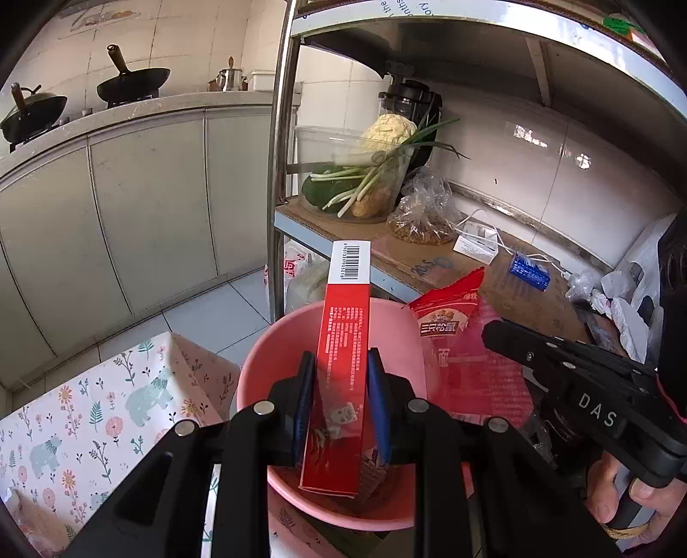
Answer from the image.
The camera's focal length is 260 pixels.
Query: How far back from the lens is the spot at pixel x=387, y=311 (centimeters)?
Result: ~28.2 centimeters.
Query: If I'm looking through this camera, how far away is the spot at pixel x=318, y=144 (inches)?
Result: ~14.5 inches.
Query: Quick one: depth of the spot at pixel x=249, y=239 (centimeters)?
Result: ~103.0 centimeters.
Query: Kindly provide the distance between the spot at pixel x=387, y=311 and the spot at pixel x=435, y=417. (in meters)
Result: ~0.212 meters.
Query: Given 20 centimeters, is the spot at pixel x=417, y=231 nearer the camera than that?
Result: No.
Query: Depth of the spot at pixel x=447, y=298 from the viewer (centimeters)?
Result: ~15.5 centimeters.
